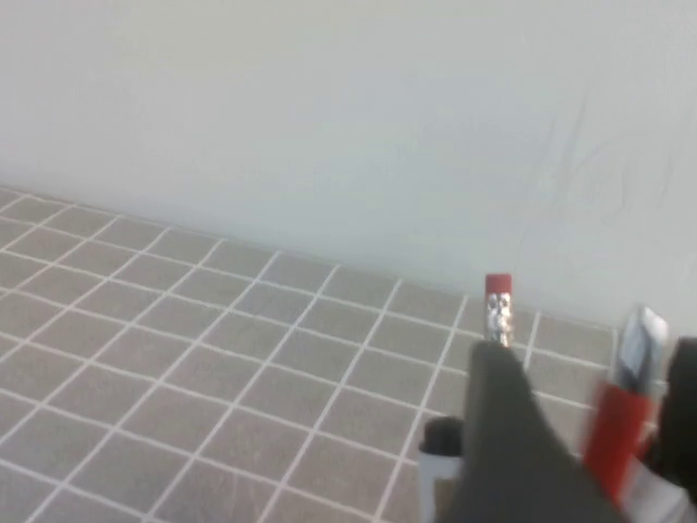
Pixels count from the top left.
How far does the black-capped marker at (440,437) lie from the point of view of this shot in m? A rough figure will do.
0.18m.

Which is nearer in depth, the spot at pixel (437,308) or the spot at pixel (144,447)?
The spot at pixel (144,447).

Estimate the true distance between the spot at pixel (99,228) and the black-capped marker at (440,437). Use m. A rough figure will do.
0.45m.

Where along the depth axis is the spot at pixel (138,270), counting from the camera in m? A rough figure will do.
0.51m.

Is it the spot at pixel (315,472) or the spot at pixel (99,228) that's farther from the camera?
The spot at pixel (99,228).

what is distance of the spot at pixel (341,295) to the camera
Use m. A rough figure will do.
0.48m.

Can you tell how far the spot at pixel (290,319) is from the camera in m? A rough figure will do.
0.45m.

